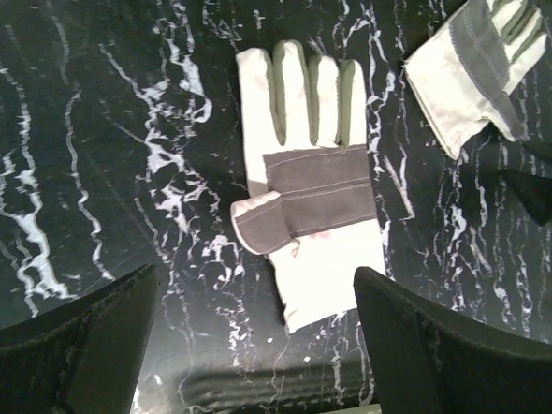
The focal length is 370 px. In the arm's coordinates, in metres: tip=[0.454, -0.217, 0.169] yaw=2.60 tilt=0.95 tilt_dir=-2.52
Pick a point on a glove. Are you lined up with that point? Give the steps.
Glove: pixel (309, 217)
Going straight down, the gripper lands at: (161, 247)
Offset right in the image ≈ 0.131 m
Offset up in the image ≈ 0.024 m
Image right, in the arm's axes = (cos(yaw), sin(yaw)) = (cos(2.60), sin(2.60)) = (-0.857, 0.516)
Image up, in the arm's axes = (-sin(yaw), cos(yaw)) = (-0.516, -0.857)
Move = offset right × image right + offset up × image up = 0.131 × (-0.857, 0.516) + 0.024 × (-0.516, -0.857) = (-0.125, 0.047) m
New position = tip + move = (0.454, -0.217) + (-0.125, 0.047) = (0.329, -0.170) m
Length of the move = √((-0.125)² + 0.047²) = 0.134 m
Lined up (within 0.02 m)? 0.134 ≥ 0.02, so no
